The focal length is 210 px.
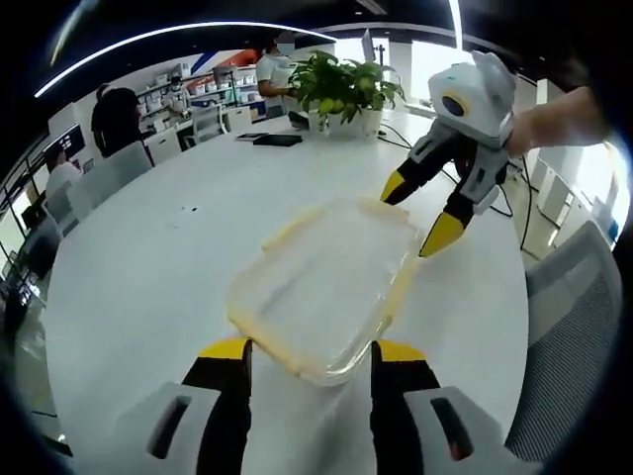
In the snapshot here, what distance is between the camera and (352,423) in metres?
0.123

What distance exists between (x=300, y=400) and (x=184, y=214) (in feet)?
1.224

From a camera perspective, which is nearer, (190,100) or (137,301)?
(137,301)

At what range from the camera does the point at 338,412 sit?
0.132 meters

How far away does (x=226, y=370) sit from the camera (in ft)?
0.236

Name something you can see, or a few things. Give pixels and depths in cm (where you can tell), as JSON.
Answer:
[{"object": "clear plastic food container", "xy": [326, 287]}, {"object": "white table", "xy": [148, 277], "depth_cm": 23.9}, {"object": "green plant", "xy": [342, 89], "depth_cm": 51.8}]

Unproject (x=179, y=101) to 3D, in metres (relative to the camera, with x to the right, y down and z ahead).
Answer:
(-2.751, -2.945, 2.871)

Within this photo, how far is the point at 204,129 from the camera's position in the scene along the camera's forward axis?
2319 millimetres

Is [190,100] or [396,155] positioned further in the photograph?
[190,100]

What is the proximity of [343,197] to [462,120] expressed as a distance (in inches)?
9.90

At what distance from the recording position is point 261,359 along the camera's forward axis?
169mm

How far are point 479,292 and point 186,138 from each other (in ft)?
10.595

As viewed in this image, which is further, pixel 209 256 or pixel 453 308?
pixel 209 256

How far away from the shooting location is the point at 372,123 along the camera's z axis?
0.596 m

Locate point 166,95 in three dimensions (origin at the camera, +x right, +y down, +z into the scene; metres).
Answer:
(-3.212, -3.267, 2.817)

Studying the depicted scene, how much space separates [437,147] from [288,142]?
0.526m

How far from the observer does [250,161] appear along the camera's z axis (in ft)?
1.708

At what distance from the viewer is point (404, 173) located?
19.8cm
